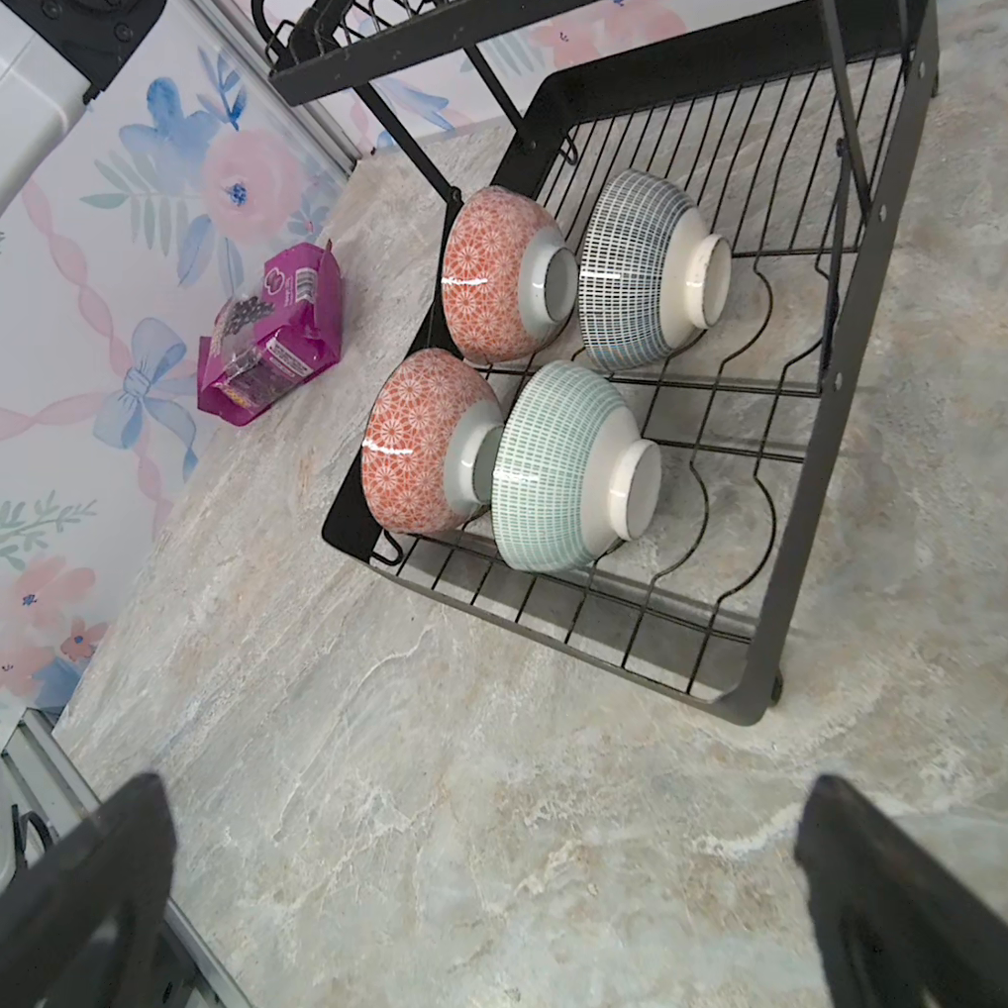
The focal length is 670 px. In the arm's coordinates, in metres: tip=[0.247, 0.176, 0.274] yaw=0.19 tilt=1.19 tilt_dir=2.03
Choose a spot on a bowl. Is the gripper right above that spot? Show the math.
Bowl: at (432, 435)
Spot straight below the gripper: (843, 920)
Gap right in the image ≈ -0.146 m
Gap up in the image ≈ 0.217 m
Image right, in the arm's axes = (cos(yaw), sin(yaw)) = (cos(0.19), sin(0.19)) = (0.982, 0.189)
Image up, in the arm's axes = (-sin(yaw), cos(yaw)) = (-0.189, 0.982)
Move = gap right × image right + gap up × image up = -0.146 × (0.982, 0.189) + 0.217 × (-0.189, 0.982) = (-0.184, 0.185) m
New position = tip + move = (0.247, 0.176) + (-0.184, 0.185) = (0.063, 0.361) m
Distance to move = √((-0.184)² + 0.185²) = 0.261 m
Lined up (within 0.02 m)? 0.261 ≥ 0.02, so no
